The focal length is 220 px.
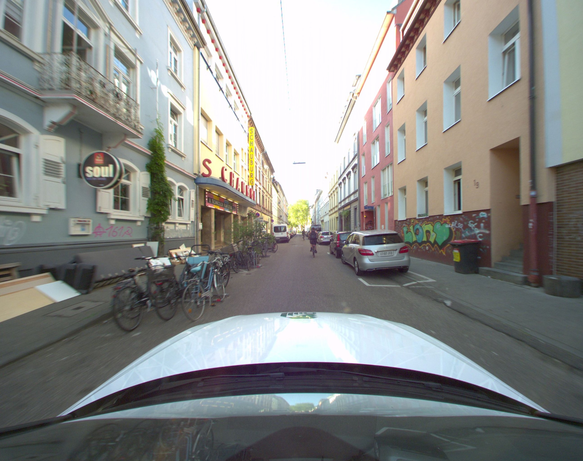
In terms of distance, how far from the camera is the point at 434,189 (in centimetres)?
925

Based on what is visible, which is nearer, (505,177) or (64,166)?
(64,166)

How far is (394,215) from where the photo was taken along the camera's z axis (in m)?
13.2

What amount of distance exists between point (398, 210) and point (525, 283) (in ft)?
25.2

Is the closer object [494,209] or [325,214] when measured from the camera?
[494,209]

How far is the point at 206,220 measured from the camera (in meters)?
14.6

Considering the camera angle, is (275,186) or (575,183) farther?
(275,186)

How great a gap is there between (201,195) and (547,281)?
14242 mm

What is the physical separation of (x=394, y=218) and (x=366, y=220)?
6790mm

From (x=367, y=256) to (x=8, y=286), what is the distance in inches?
330

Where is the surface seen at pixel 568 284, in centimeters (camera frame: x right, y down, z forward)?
(564, 113, 452)

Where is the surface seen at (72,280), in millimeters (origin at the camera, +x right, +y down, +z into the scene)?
(-5181, 1167, 5067)

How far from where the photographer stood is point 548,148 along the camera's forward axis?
5038mm

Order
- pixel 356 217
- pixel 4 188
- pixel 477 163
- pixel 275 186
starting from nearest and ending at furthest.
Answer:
pixel 4 188 < pixel 477 163 < pixel 356 217 < pixel 275 186

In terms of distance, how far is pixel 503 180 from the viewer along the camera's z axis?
260 inches

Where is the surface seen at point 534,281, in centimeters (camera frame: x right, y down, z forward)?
(580, 125, 528)

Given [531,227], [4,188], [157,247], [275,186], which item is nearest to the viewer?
[4,188]

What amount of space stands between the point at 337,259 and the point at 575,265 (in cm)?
813

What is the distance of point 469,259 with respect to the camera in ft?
22.4

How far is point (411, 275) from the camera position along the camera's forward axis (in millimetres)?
7024

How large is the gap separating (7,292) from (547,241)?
11323 mm

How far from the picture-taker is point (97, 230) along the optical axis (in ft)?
21.1

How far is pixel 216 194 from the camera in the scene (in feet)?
49.8
